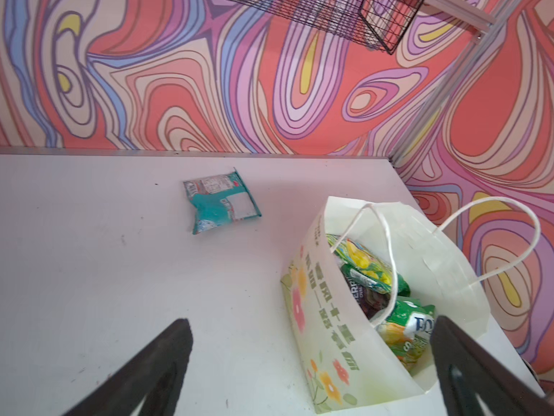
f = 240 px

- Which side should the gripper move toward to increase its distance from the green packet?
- Left
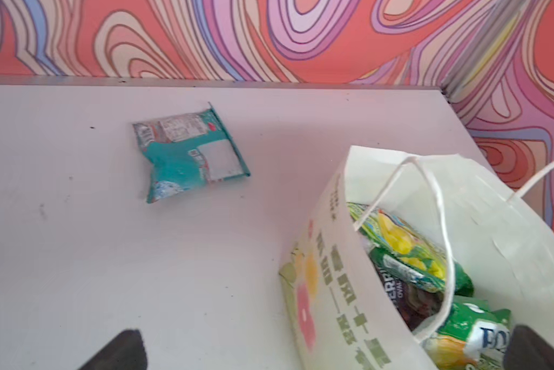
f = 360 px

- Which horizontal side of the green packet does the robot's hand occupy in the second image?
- Left
